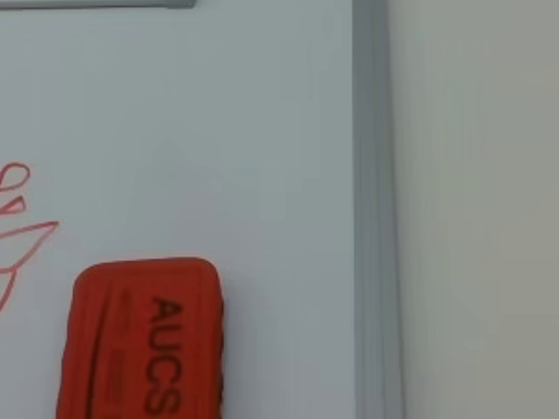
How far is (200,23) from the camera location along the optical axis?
1.830ft

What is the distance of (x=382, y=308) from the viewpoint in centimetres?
44.2

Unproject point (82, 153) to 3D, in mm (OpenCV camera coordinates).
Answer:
(-88, -25, 505)

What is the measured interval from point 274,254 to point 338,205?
36mm

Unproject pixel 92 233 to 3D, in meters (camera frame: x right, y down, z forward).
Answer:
(-0.078, 0.010, 0.475)

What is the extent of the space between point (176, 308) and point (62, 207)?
0.09 m

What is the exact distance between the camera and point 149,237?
472 mm

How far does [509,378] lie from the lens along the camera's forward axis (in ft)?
1.39

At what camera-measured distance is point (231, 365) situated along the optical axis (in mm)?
430

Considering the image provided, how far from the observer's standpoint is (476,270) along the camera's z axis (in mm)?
455

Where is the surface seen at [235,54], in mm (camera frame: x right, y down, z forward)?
(-21, -74, 542)

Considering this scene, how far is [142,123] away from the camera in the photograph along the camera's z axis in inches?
20.26

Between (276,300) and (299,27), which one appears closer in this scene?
(276,300)

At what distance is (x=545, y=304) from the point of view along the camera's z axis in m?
0.44

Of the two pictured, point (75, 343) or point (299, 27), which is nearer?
point (75, 343)

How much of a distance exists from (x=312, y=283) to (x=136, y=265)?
69mm

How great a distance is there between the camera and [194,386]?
40.2 cm

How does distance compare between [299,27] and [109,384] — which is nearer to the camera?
[109,384]

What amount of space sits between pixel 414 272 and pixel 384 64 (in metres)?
0.12

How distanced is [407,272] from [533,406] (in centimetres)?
7.3

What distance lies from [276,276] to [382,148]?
0.269ft
